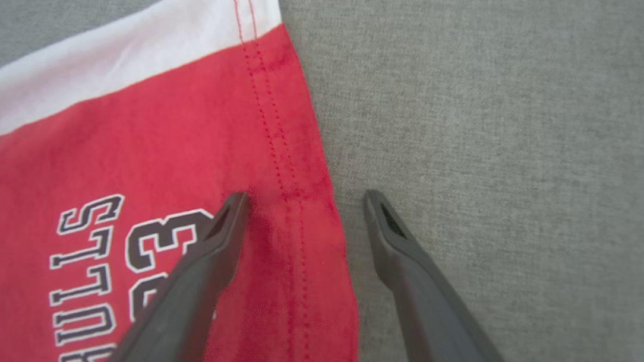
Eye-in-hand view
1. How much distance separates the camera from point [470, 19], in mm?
115 millimeters
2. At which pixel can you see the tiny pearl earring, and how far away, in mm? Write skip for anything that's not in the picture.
skip
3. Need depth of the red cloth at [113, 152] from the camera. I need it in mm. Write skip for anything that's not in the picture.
132 millimeters
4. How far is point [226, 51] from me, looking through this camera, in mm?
136 millimeters
